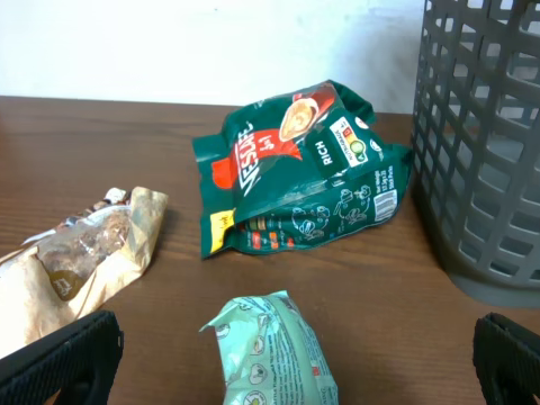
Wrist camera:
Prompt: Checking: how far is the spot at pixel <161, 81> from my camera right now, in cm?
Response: about 61.4 centimetres

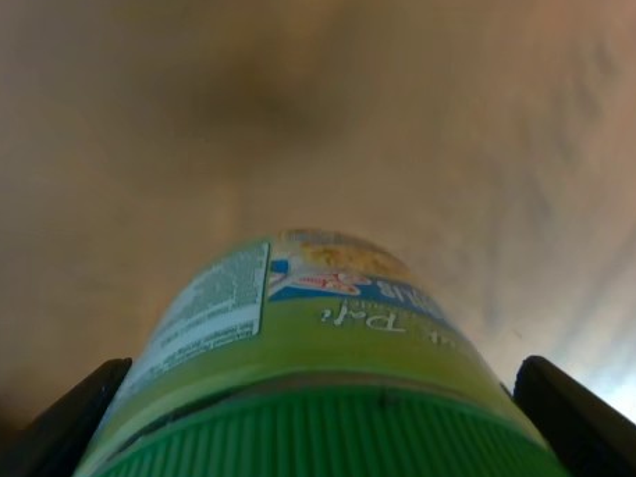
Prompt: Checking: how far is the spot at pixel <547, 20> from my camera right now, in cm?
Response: about 26.0 centimetres

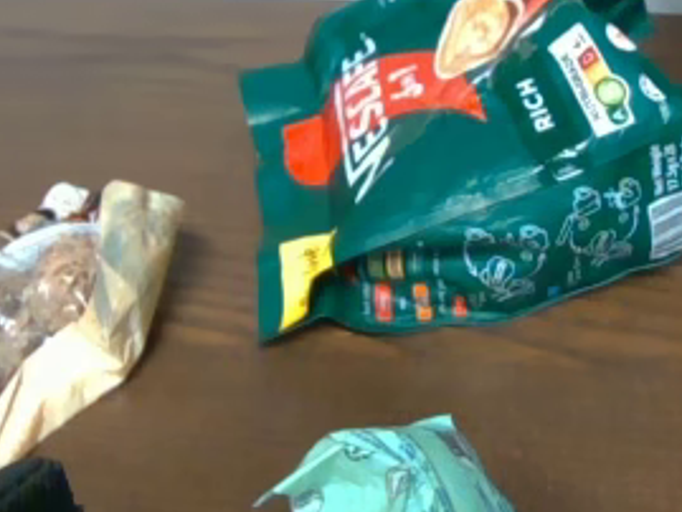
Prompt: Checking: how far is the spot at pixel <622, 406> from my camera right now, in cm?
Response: about 30.1 centimetres

